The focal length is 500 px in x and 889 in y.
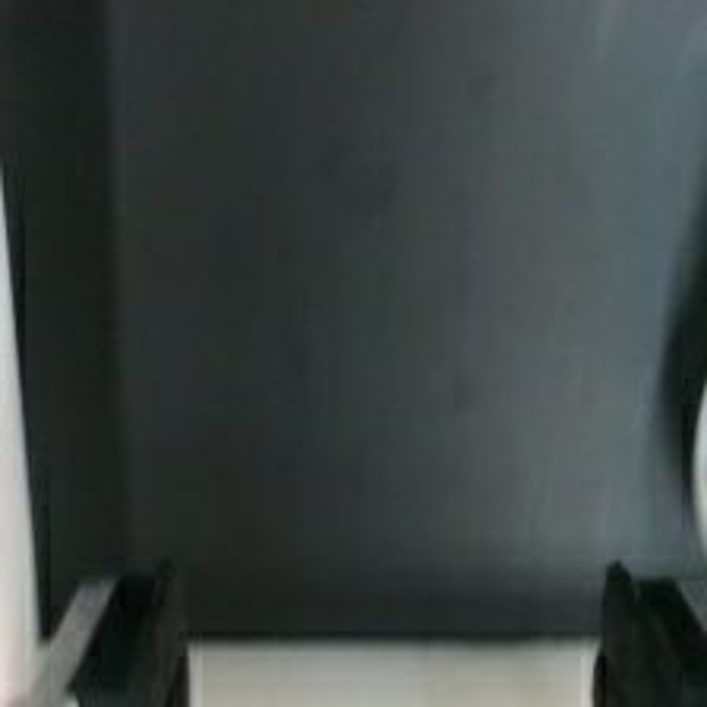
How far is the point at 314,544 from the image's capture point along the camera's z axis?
0.636 feet

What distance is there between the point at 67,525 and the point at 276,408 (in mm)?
79

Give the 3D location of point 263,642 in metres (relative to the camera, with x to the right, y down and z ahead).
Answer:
(-0.038, 0.066, 0.200)

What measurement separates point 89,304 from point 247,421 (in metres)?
0.056

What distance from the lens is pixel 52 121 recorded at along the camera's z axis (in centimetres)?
15.2

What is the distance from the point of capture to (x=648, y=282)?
18.3 centimetres

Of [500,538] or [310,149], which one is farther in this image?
[500,538]

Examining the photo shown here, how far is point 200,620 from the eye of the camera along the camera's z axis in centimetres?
19.5

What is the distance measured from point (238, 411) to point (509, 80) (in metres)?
0.112

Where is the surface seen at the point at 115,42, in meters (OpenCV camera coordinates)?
(-0.072, -0.051, 0.149)

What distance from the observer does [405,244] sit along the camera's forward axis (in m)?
0.171

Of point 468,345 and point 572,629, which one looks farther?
point 572,629

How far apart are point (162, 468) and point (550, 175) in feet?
0.486

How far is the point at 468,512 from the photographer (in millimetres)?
197

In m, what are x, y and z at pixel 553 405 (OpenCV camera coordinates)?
(0.074, 0.012, 0.190)

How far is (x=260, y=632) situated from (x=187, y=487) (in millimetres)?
45

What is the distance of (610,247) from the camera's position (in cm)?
17.8

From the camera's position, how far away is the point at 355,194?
0.544 ft

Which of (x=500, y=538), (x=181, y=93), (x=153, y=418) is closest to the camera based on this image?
(x=181, y=93)

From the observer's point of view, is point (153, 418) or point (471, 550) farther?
point (471, 550)

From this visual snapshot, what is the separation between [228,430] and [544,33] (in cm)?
13.0

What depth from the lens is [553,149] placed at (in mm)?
168

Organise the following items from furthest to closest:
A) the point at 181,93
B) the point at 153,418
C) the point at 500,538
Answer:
the point at 500,538
the point at 153,418
the point at 181,93
